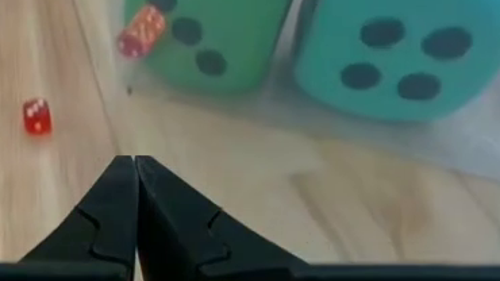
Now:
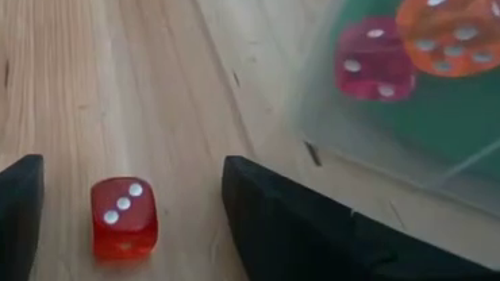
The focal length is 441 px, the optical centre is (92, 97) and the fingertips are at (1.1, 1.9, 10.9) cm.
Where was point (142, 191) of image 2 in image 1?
[43, 102]
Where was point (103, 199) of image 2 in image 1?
[27, 106]
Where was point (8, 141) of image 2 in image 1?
out of view
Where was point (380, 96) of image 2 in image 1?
[133, 56]
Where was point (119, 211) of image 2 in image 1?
[33, 109]
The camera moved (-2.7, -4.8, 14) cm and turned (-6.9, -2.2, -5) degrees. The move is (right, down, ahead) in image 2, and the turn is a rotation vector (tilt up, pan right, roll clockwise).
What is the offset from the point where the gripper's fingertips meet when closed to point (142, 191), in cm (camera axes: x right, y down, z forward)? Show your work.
Match in image 1: (43, 102)
Lens distortion: small
Corrected for the turn = (43, 102) rotated by (6.9, 2.2, 5) degrees = (62, 45)
Disparity in y = 45 − 191 = -146 px
Pixels from centre = 45 − 97 = -52 px
Depth = (focal length × move down − pixels from centre × move ahead) / disparity = (441 × (-4.8) − (-52) × 14) / (-146) = (-2116.8 − (-728)) / (-146) = -1388.8 / (-146) = 9.5 cm
Right of the camera = (x − centre x) × depth / focal length = (142 − 92) × 9.5 / 441 = 1.1 cm
Down from the camera = (y − centre y) × depth / focal length = (191 − 97) × 9.5 / 441 = 2.0 cm
Offset = (right, down, depth) − fingertips = (1.1, 2.0, 9.5) − (1.1, 1.9, 10.9) = (0.0, 0.1, -1.4) cm
If I closed now, would that point be between the fingertips? yes
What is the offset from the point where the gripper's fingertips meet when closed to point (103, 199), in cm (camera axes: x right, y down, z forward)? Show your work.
Match in image 1: (27, 106)
Lens distortion: small
Corrected for the turn = (27, 106) rotated by (6.9, 2.2, 5) degrees = (46, 48)
Disparity in y = 48 − 199 = -151 px
Pixels from centre = 48 − 97 = -49 px
Depth = (focal length × move down − pixels from centre × move ahead) / disparity = (441 × (-4.8) − (-49) × 14) / (-151) = (-2116.8 − (-686)) / (-151) = -1430.8 / (-151) = 9.5 cm
Right of the camera = (x − centre x) × depth / focal length = (103 − 92) × 9.5 / 441 = 0.2 cm
Down from the camera = (y − centre y) × depth / focal length = (199 − 97) × 9.5 / 441 = 2.2 cm
Offset = (right, down, depth) − fingertips = (0.2, 2.2, 9.5) − (1.1, 1.9, 10.9) = (-0.9, 0.3, -1.4) cm
If I closed now, would that point be between the fingertips? yes
